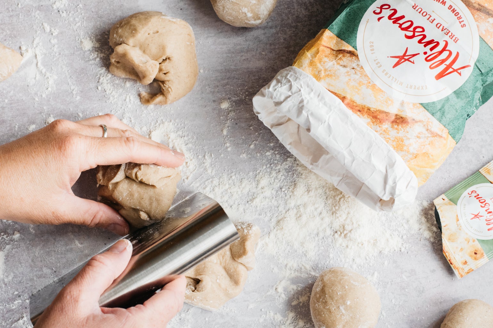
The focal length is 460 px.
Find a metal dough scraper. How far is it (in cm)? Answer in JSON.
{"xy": [156, 254], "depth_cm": 31.6}
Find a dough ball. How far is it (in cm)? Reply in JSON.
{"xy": [155, 54], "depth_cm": 38.0}
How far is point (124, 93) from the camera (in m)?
0.41
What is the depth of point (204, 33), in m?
0.41
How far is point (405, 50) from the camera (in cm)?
33.3
